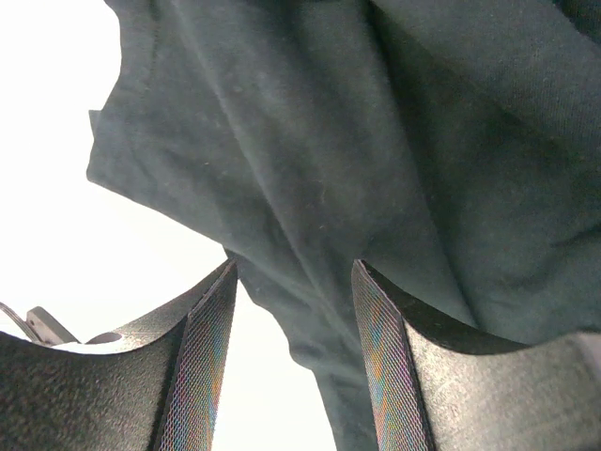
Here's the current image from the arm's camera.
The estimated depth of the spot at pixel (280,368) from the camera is 22.8 cm.
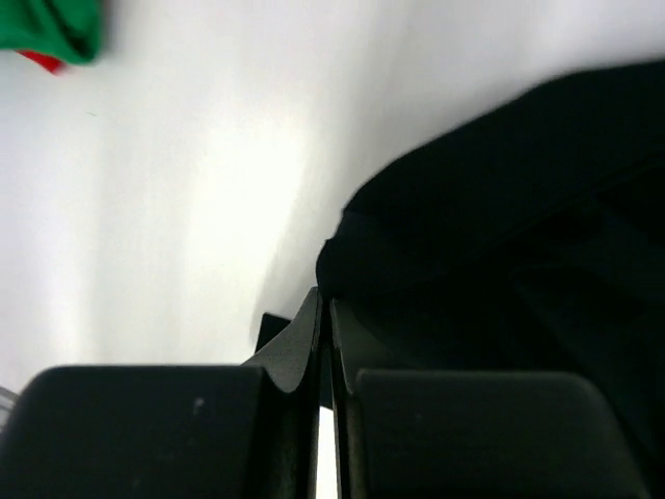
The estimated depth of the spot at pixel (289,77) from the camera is 21.4 cm.
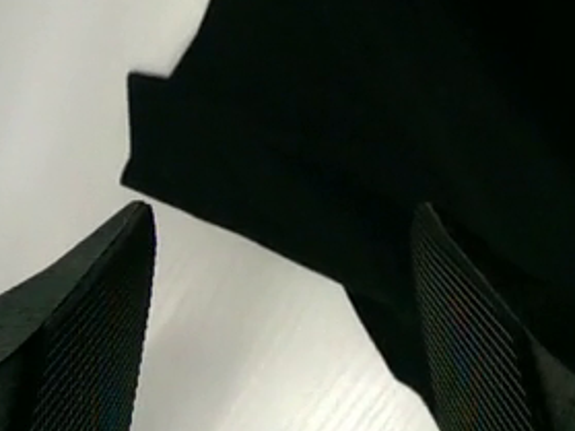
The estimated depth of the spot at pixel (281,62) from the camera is 27.5 cm.
